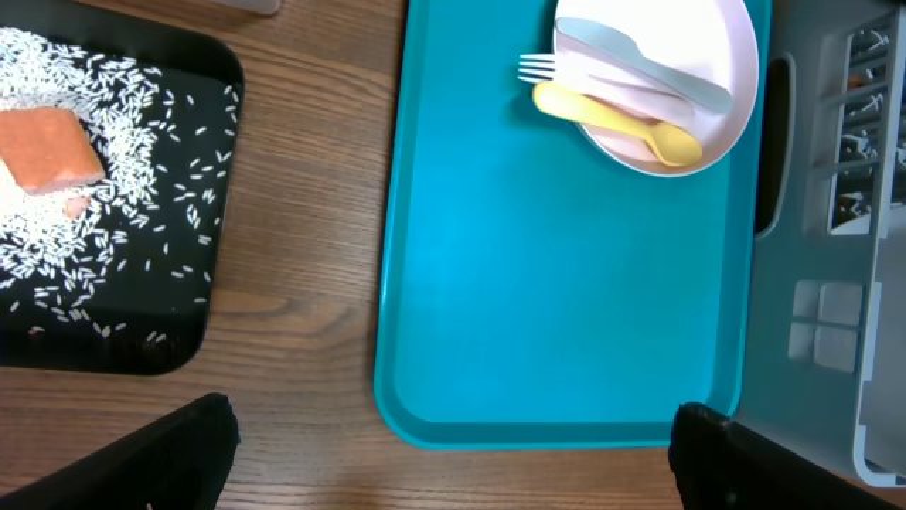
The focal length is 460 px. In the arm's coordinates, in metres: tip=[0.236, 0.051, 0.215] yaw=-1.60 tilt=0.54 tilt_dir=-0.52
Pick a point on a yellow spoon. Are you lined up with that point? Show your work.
Yellow spoon: at (674, 146)
Spot straight below the gripper: (363, 308)
Gap right in the picture ≈ 0.233 m
Gap up in the picture ≈ 0.123 m
Picture right, in the arm's axes = (cos(yaw), sin(yaw)) = (cos(-1.60), sin(-1.60)) = (-0.029, -1.000)
Picture up, in the arm's axes = (-sin(yaw), cos(yaw)) = (1.000, -0.029)
Move = gap right × picture right + gap up × picture up = 0.233 × (-0.029, -1.000) + 0.123 × (1.000, -0.029) = (0.116, -0.237) m
Goal = tip + move = (0.236, 0.051) + (0.116, -0.237) = (0.352, -0.186) m
Length of the move = √(0.116² + (-0.237)²) = 0.264 m
Lined up (within 0.02 m)? 0.264 ≥ 0.02, so no
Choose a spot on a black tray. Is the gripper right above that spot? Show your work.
Black tray: at (146, 299)
Spot straight below the gripper: (363, 308)
Gap right in the picture ≈ -0.129 m
Gap up in the picture ≈ 0.007 m
Picture right, in the arm's axes = (cos(yaw), sin(yaw)) = (cos(-1.60), sin(-1.60)) = (-0.029, -1.000)
Picture up, in the arm's axes = (-sin(yaw), cos(yaw)) = (1.000, -0.029)
Move = gap right × picture right + gap up × picture up = -0.129 × (-0.029, -1.000) + 0.007 × (1.000, -0.029) = (0.011, 0.129) m
Goal = tip + move = (0.236, 0.051) + (0.011, 0.129) = (0.247, 0.180) m
Length of the move = √(0.011² + 0.129²) = 0.129 m
Lined up (within 0.02 m)? 0.129 ≥ 0.02, so no
